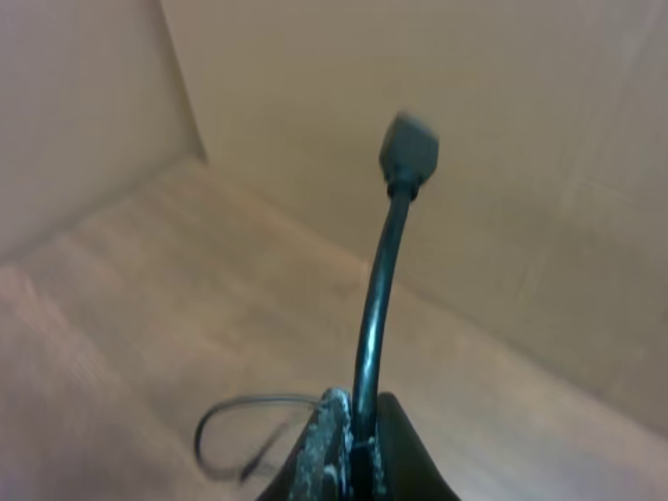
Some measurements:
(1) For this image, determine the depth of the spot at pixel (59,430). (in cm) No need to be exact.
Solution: 60 cm
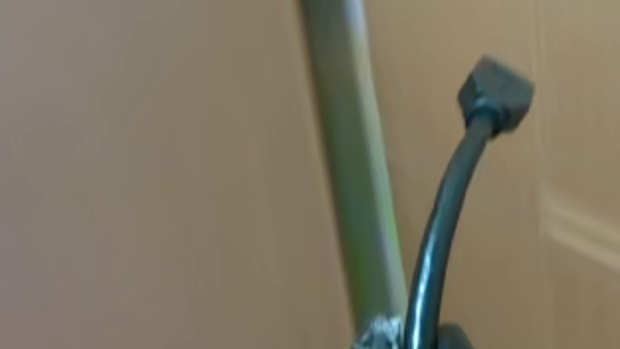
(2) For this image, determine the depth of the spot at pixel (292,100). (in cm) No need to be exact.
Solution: 59 cm
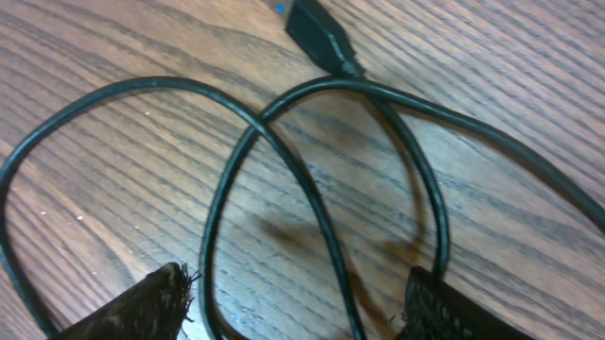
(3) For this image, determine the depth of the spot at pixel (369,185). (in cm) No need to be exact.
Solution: 12 cm
